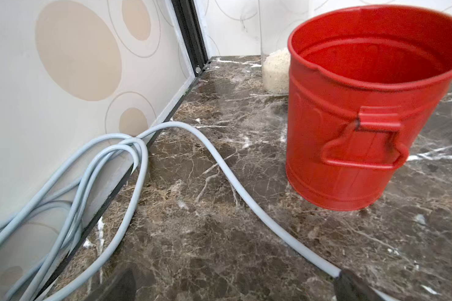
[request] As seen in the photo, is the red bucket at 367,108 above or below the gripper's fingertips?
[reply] above
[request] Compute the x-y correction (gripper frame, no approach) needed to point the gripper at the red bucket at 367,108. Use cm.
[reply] 6.7 cm right; 6.5 cm up
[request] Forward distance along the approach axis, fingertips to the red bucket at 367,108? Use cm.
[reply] 4.0 cm
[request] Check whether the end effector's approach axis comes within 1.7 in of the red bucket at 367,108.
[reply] no
